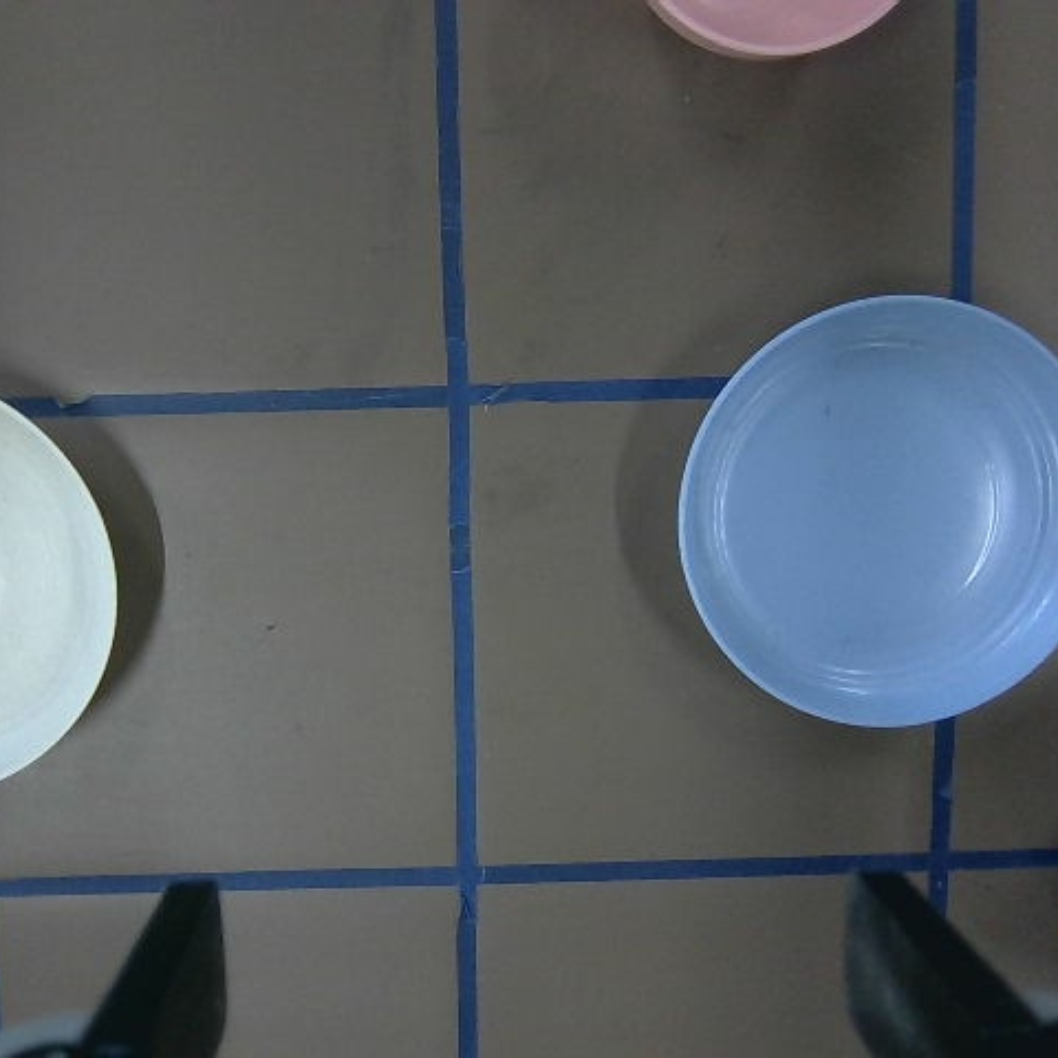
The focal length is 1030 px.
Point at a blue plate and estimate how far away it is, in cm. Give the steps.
Pixel: (895, 501)
Edge pixels: (894, 296), (894, 724)
Span in the image = 724 - 296 = 428 px
True span ≈ 19.9 cm
Depth = focal length × true span / span in the image = 1030 × 19.9 / 428 = 47.9 cm
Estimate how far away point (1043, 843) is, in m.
0.517
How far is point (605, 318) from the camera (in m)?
0.486
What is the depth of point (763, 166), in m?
0.478
